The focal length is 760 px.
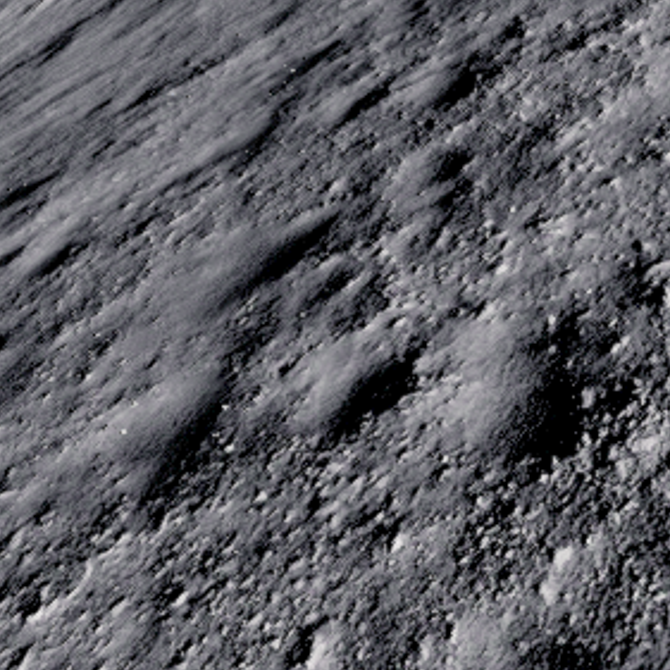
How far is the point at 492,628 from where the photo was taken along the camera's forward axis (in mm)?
2666

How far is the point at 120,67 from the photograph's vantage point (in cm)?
1310

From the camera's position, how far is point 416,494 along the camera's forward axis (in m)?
3.35

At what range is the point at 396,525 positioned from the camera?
10.7 ft

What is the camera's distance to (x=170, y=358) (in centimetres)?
531

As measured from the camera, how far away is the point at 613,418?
3181mm

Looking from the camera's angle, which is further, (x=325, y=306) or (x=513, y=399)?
(x=325, y=306)

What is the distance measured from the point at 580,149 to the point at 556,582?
129 inches

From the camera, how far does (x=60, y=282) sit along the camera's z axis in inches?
287

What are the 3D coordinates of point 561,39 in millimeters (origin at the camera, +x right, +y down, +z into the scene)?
(1901, -2387, 6545)

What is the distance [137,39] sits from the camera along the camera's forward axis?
14.2 meters

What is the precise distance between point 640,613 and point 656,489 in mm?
543

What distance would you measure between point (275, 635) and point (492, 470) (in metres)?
1.17

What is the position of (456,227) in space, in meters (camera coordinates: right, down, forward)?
(0.80, -0.65, 4.98)

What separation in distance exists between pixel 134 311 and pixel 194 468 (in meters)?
2.23

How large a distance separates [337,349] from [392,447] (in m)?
1.00

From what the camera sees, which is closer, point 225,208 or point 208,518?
point 208,518

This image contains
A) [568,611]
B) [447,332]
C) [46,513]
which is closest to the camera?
[568,611]

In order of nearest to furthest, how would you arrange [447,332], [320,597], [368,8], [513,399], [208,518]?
[320,597] → [513,399] → [208,518] → [447,332] → [368,8]

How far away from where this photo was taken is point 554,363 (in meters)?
3.61

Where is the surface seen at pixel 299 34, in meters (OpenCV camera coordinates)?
(-0.38, -3.64, 10.16)

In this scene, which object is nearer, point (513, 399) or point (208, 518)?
point (513, 399)

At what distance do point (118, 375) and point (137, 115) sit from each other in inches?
238
